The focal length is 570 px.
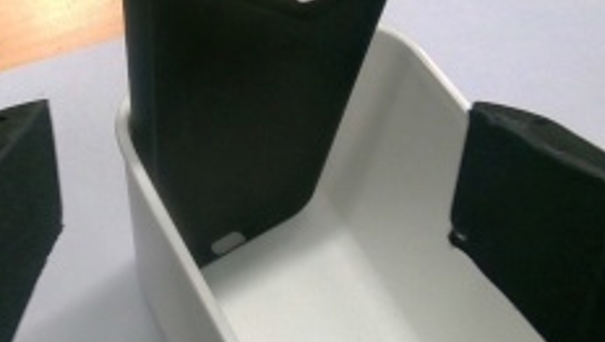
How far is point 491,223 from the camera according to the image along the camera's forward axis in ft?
0.356

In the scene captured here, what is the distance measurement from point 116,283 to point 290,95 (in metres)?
0.103

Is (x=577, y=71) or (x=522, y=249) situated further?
(x=577, y=71)

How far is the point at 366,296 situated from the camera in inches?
9.13

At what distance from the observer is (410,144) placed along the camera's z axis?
0.194 metres

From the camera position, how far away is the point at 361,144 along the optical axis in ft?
0.701

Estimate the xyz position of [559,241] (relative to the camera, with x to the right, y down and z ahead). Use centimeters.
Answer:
(3.9, 1.1, 9.3)

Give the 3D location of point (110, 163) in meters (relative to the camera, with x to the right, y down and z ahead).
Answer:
(-0.084, -0.003, 0.240)

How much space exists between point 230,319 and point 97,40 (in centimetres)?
17.9

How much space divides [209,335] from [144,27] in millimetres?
71

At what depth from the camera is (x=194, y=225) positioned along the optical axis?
196 mm

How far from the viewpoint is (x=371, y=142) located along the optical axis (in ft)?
0.686

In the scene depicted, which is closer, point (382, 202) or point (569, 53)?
point (382, 202)

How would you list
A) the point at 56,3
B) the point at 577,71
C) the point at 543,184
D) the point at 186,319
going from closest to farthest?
the point at 543,184, the point at 186,319, the point at 56,3, the point at 577,71

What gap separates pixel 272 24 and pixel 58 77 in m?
0.155

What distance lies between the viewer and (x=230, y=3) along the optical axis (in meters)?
0.134

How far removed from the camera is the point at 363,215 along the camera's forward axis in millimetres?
229

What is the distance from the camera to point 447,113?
177 millimetres

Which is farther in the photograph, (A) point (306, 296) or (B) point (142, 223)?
(A) point (306, 296)

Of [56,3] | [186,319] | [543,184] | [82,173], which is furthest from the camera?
[56,3]

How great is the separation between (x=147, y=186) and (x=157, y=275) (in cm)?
4.3

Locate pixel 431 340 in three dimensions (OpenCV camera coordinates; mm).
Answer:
(48, 64, 219)

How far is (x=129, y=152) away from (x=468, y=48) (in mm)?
245
